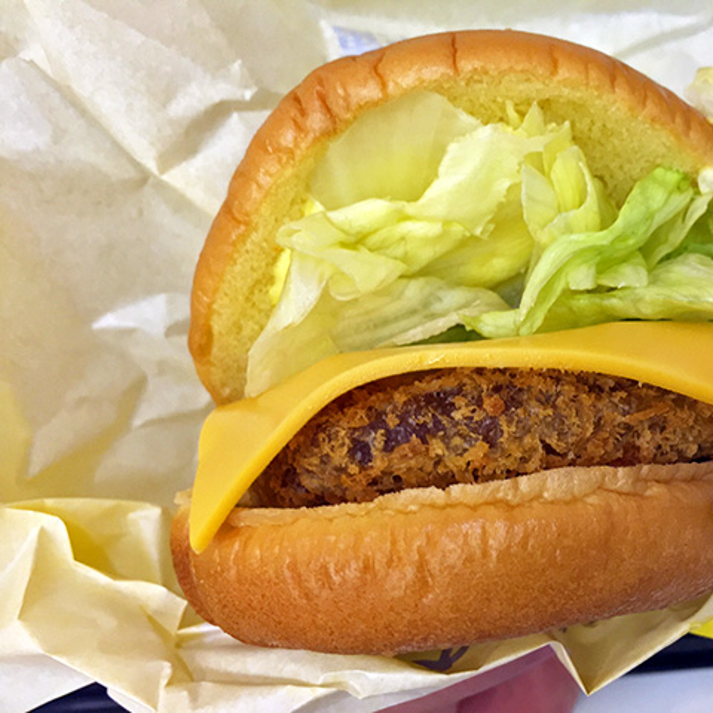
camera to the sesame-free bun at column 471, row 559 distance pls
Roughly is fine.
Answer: about 164 millimeters
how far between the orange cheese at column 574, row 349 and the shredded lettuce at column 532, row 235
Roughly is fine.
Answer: about 27 millimeters
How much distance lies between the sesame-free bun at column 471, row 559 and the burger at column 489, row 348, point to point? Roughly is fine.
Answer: about 34 millimeters
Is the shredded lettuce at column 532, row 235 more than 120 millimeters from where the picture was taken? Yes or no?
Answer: yes
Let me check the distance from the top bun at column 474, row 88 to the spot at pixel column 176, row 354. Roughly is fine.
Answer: about 101 millimeters
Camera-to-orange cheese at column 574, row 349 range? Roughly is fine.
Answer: about 172 millimeters
